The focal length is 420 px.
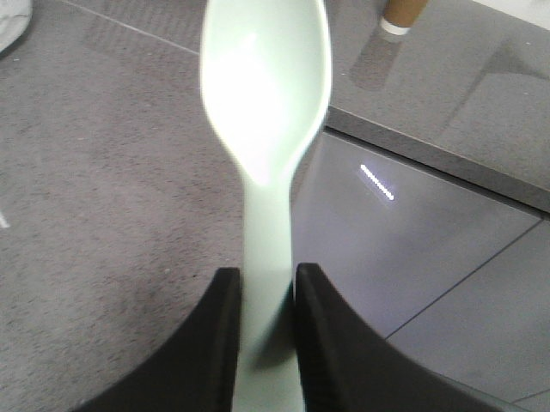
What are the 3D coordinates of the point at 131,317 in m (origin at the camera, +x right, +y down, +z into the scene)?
(-0.124, 0.121, 0.395)

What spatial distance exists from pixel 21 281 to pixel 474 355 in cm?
105.9

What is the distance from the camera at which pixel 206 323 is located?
0.085m

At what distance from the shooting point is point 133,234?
0.448m

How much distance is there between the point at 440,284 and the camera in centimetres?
90.8

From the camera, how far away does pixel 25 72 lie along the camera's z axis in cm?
55.9

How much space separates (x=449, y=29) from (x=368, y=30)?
0.204m

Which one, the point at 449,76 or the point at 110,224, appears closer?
the point at 110,224

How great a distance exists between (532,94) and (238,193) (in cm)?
64.4

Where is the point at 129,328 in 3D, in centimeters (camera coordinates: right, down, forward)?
(-12.3, 12.9, 38.9)

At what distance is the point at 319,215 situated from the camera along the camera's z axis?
0.864 meters

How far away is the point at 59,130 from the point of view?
1.681 feet

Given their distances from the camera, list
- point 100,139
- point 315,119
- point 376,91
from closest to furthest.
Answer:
point 315,119 → point 100,139 → point 376,91

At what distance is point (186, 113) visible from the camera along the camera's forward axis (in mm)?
579

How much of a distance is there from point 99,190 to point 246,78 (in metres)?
0.386

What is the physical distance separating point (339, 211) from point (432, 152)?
236 mm

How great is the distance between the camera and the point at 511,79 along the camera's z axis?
32.52 inches

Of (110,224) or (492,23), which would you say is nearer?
(110,224)

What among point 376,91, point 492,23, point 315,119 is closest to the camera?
point 315,119

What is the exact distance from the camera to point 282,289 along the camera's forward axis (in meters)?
0.098

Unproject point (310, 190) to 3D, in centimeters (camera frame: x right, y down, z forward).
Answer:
(9.1, 0.7, 82.1)

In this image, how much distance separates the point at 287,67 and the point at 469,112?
2.264ft

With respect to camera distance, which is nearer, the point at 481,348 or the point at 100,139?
the point at 100,139
